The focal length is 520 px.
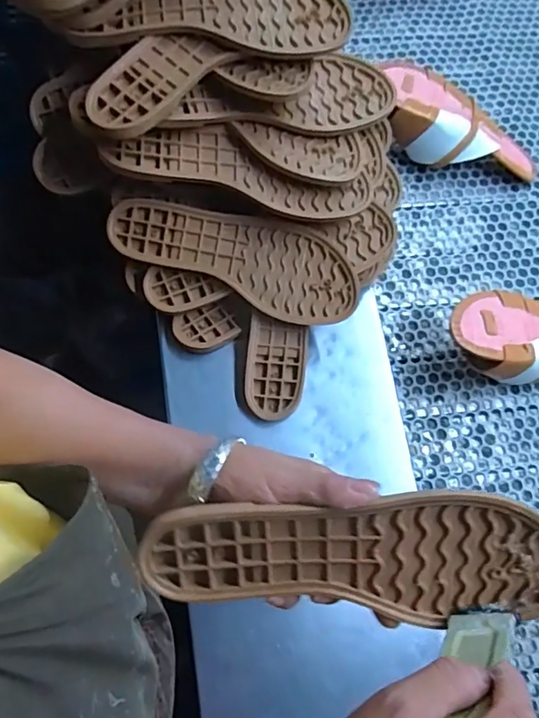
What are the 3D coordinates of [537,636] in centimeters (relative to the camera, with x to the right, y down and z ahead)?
(26.3, 27.7, 49.1)

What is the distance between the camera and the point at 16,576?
7.52 inches

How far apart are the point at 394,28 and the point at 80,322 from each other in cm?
70.8

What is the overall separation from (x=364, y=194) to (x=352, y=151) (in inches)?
1.56

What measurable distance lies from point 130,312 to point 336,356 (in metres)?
0.592

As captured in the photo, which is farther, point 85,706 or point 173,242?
point 173,242

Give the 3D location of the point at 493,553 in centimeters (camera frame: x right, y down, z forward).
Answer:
(12.9, 11.4, 29.3)

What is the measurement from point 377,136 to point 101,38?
0.264m

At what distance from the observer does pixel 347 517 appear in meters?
0.285

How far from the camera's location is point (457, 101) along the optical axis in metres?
0.656

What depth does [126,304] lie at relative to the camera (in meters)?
1.025

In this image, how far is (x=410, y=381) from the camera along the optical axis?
577mm

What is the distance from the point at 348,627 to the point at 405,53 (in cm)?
70.8

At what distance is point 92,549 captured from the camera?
24.8cm

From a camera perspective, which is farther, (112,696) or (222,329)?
(222,329)

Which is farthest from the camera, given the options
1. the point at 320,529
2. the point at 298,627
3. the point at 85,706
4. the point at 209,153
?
the point at 209,153

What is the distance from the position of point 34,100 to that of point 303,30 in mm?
259

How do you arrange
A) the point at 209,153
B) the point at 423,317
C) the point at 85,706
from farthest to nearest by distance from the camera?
1. the point at 423,317
2. the point at 209,153
3. the point at 85,706

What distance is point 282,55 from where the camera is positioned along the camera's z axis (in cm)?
48.2

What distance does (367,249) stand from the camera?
1.757 ft

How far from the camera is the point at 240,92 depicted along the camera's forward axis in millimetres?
491

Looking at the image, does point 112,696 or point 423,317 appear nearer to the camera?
point 112,696

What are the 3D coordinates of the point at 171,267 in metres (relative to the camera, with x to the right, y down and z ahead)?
(-0.098, -0.086, 0.528)
